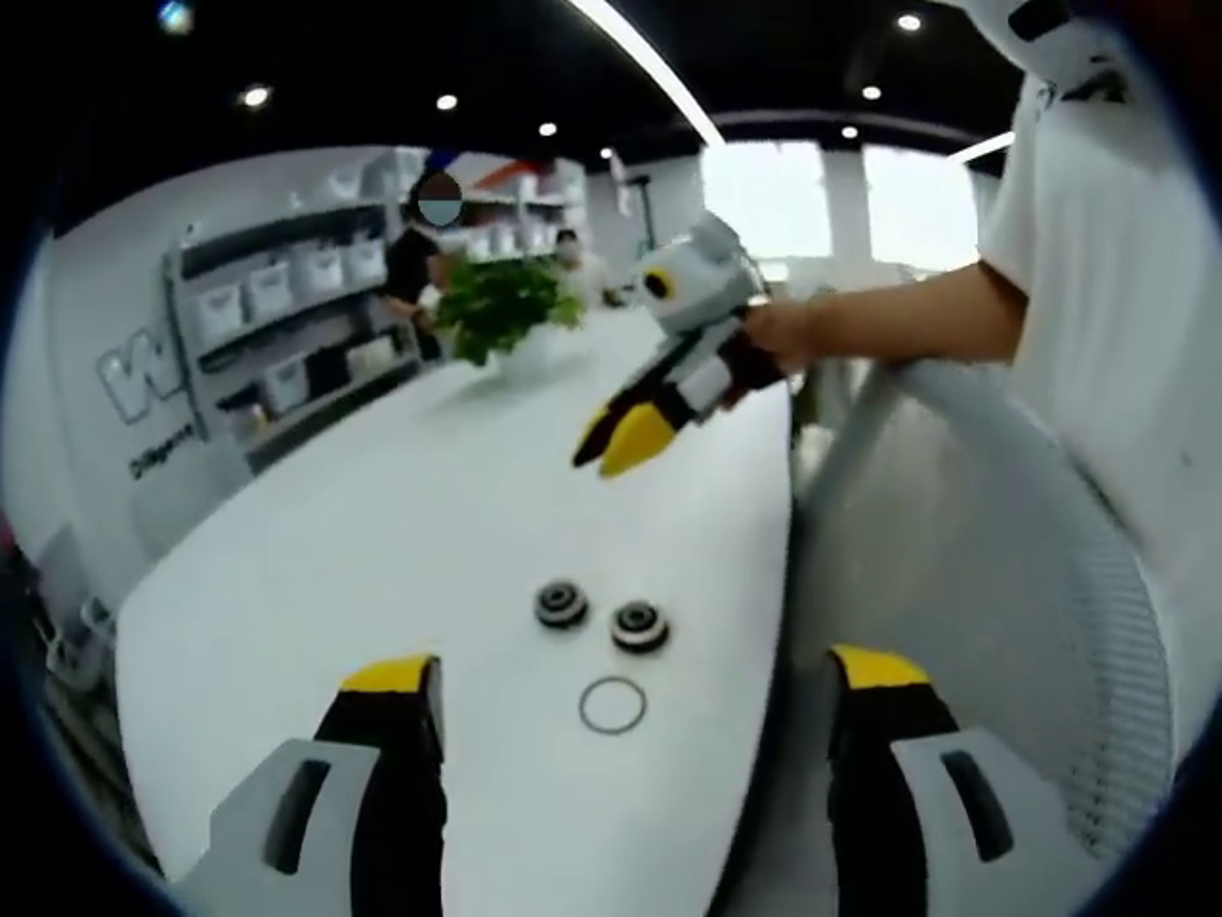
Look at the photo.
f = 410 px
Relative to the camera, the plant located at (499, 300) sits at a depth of 79.3cm.
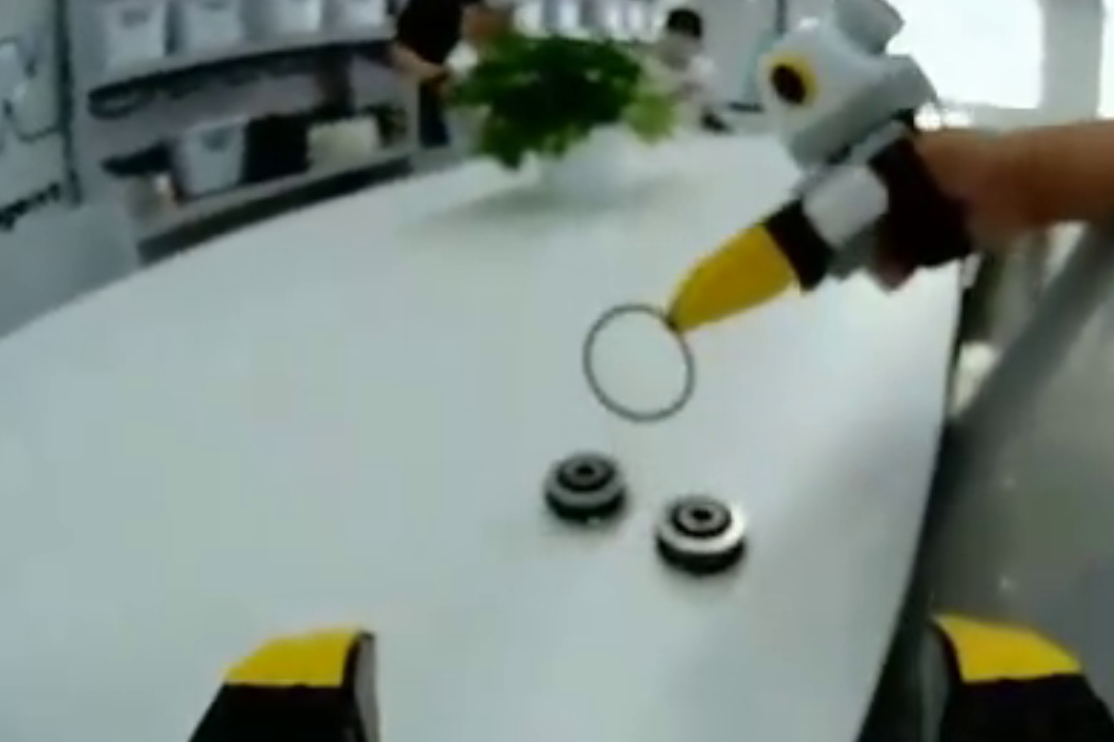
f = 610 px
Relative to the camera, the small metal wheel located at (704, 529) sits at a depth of 27.1cm.
